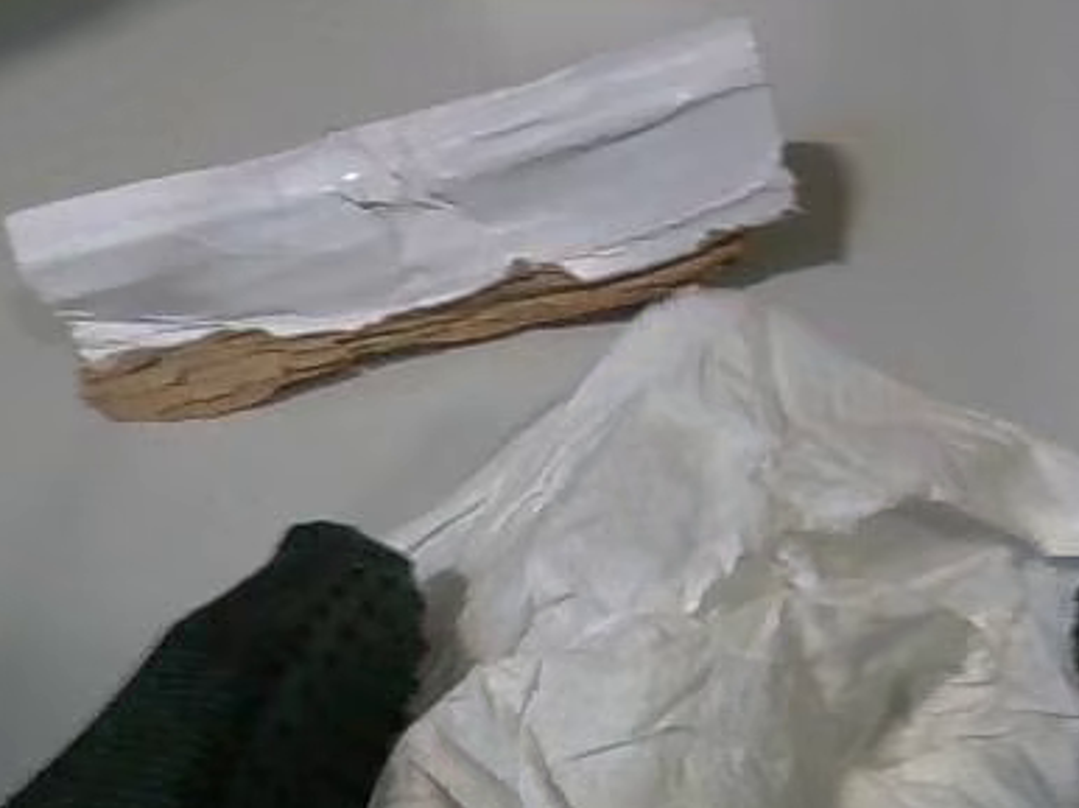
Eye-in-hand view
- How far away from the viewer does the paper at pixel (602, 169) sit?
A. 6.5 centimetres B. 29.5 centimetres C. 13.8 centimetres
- C.
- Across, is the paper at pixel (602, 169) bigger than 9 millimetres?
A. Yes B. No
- A.
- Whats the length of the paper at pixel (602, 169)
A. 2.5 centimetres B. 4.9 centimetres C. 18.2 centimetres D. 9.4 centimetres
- D.
